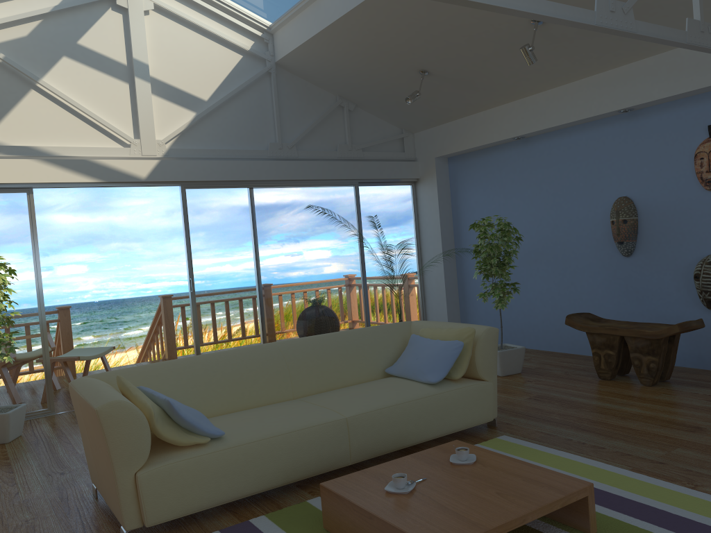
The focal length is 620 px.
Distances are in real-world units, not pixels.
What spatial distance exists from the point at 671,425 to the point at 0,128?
5.53 metres

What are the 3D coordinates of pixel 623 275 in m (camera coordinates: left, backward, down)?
(-2.41, -5.53, 0.08)

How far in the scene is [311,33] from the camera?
5.84 m

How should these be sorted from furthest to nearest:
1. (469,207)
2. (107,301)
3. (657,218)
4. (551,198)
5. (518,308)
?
(107,301), (469,207), (518,308), (551,198), (657,218)

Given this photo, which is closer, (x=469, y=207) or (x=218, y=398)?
(x=218, y=398)

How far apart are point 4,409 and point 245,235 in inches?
105

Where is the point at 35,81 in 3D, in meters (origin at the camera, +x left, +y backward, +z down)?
(2.75, -5.30, -1.59)

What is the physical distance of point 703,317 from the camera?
4971mm

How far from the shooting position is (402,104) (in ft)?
22.3

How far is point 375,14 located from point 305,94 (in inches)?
67.6

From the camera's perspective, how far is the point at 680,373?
16.2ft

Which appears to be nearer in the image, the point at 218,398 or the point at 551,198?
the point at 218,398

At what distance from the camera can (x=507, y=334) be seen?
267 inches

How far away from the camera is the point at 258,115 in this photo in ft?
21.2

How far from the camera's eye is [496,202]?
6.74 m

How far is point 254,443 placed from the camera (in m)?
2.98

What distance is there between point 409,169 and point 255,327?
2.68 m

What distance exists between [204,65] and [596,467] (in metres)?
5.09

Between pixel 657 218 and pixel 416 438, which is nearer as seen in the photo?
pixel 416 438

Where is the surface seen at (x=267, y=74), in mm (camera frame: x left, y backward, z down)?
(931, -6529, -2036)

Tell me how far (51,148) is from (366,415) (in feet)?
12.6

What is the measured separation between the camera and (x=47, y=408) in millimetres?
5355

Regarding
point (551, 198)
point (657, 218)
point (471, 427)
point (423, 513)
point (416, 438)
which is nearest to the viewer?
point (423, 513)
